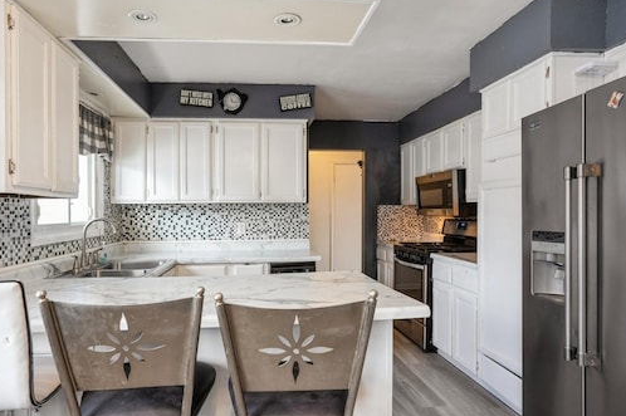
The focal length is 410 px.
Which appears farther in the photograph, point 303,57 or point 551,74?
point 303,57

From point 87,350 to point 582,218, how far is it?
1858mm

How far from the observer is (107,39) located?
2.05 meters

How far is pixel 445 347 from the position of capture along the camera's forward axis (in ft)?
11.9

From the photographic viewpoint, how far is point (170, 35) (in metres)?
2.06

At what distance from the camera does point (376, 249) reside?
5.32 m

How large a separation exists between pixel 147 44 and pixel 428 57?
2.12m

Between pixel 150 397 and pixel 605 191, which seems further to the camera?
pixel 605 191

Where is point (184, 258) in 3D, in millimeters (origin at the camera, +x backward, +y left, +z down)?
(-3856, 1246, 486)

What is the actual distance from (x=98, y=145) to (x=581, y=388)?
351 cm

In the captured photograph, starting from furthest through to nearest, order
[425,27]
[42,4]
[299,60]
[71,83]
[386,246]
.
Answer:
[386,246]
[299,60]
[425,27]
[71,83]
[42,4]

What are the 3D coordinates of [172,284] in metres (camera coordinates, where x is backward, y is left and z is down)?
(-1.87, 0.66, 0.36)

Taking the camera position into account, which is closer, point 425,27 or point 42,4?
point 42,4

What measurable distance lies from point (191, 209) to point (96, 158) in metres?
1.03

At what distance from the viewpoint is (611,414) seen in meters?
1.63

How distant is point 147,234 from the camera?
4113 millimetres

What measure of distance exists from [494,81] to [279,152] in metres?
1.95

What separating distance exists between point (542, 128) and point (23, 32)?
2390 mm

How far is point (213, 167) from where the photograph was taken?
13.0ft

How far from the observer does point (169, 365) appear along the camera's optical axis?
1088mm

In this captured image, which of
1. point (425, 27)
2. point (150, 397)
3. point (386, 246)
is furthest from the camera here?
point (386, 246)

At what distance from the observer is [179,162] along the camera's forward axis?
12.8 ft

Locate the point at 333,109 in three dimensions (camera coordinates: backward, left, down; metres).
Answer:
(-4.84, -0.23, -1.13)
